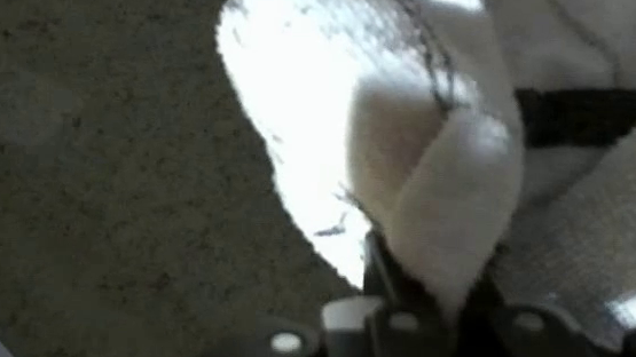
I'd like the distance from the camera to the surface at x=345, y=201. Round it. 16 cm.
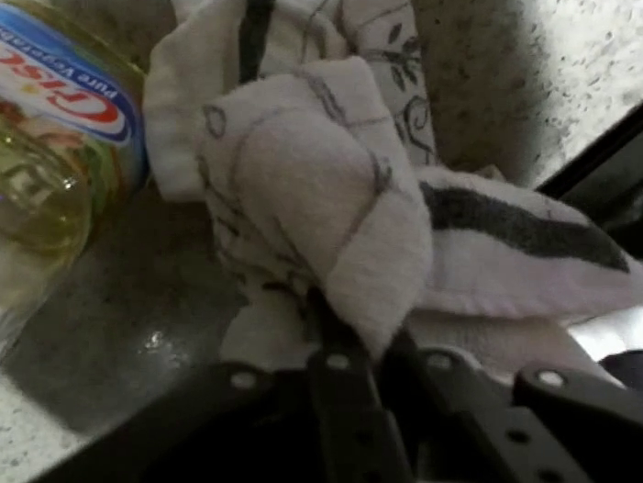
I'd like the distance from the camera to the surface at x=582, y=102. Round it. 30 cm.
